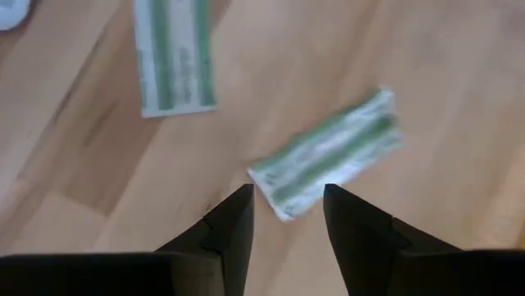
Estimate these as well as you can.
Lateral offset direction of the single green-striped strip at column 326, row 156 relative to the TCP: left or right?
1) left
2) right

2

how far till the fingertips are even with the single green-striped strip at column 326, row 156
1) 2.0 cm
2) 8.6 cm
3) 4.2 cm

3

